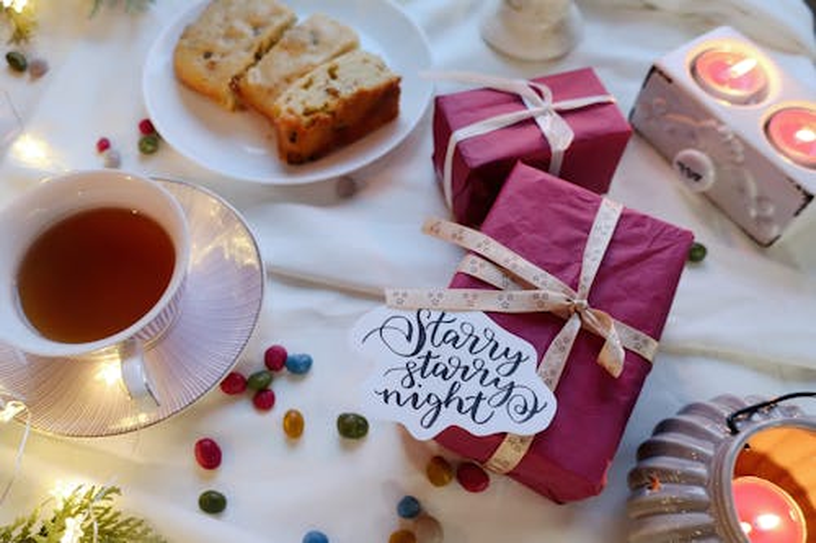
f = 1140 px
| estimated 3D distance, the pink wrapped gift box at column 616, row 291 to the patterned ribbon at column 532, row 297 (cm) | 3.9 |
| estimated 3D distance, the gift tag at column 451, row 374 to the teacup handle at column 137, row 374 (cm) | 12.9 |
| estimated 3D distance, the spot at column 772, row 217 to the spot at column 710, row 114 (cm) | 6.0 |
